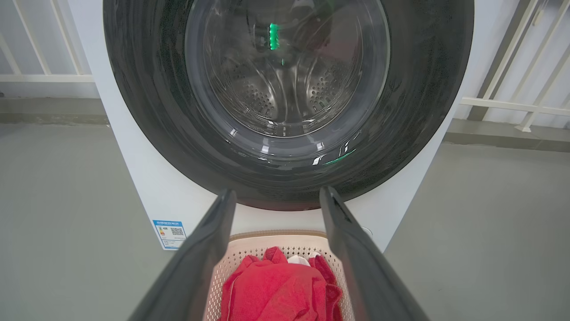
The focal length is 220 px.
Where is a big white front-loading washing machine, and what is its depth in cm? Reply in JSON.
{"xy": [220, 72], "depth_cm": 32.1}
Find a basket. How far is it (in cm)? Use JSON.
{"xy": [297, 242], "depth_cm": 46.5}
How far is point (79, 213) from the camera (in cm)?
59.7
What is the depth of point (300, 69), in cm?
31.9
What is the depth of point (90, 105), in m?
0.962
